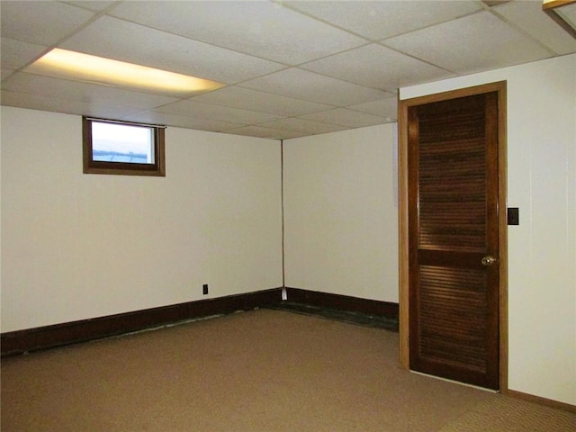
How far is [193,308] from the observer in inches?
218

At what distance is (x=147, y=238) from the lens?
16.9ft

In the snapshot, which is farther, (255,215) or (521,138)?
(255,215)

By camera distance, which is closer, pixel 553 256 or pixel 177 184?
pixel 553 256

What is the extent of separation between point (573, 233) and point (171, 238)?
3.98 metres

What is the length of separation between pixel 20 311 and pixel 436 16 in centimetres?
418

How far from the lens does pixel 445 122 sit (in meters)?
3.50

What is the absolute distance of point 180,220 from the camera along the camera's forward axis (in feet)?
17.9

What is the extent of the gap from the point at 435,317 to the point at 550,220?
109 centimetres

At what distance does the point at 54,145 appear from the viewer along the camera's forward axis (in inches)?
177

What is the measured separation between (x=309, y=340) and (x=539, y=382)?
7.01 feet

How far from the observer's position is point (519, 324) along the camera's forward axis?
321 centimetres

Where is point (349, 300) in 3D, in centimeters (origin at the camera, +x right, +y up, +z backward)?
(77, -105, -581)

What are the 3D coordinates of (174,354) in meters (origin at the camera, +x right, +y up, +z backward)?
(-1.04, -1.27, -4.25)

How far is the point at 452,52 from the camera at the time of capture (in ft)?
9.43

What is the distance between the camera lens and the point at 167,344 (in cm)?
456

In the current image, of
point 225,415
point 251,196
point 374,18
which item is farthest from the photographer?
point 251,196

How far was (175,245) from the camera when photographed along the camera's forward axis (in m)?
5.40

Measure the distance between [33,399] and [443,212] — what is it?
3.25 meters

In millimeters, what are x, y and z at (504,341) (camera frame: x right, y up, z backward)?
(1519, -881, -3256)

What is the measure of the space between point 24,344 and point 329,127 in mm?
3900

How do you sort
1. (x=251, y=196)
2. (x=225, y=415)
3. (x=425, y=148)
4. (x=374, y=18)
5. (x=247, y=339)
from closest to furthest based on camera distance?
(x=374, y=18), (x=225, y=415), (x=425, y=148), (x=247, y=339), (x=251, y=196)

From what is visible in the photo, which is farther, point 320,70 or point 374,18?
point 320,70
